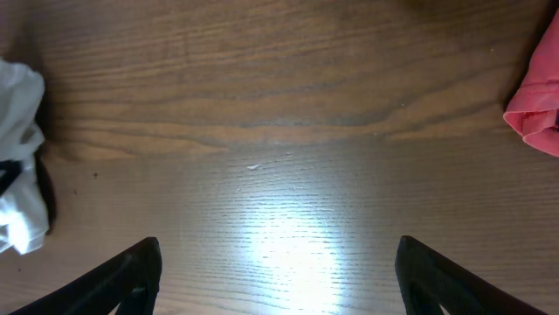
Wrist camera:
Looking down the gripper's axis, the fingertips are behind the cloth at pixel (530,114) by 0.116 metres.
To bring the tool in line with the cloth at pixel (530,114), nudge it right.
